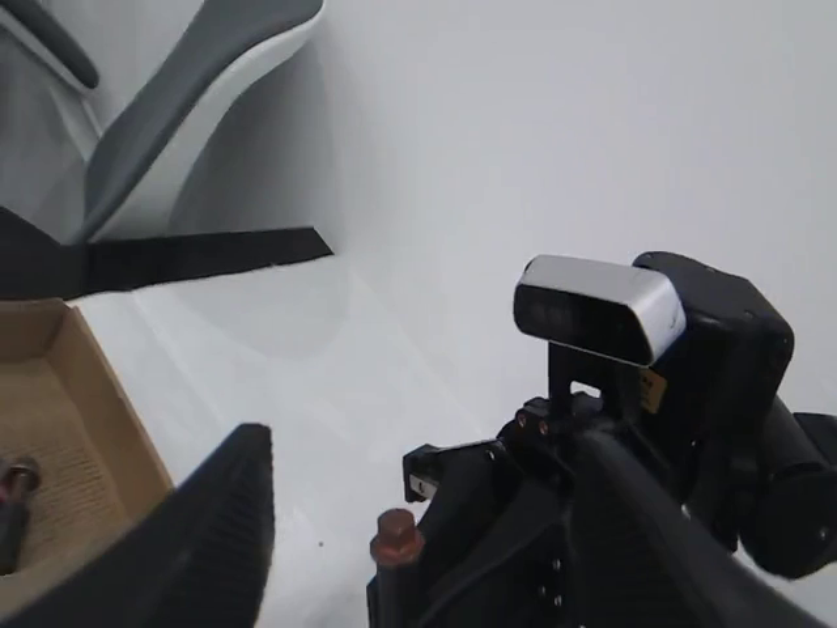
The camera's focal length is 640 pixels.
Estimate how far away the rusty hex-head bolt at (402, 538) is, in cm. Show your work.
True size ~ 1.7 cm
Opposite edges: (374, 538), (423, 538)
Size in pixels = 423 - 374 = 49 px
Distance from the camera = focal length * true size / size in pixels = 640 * 1.7 / 49 = 22.2 cm
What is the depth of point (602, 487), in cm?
10.5
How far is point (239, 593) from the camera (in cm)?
10.1
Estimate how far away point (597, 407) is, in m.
0.28
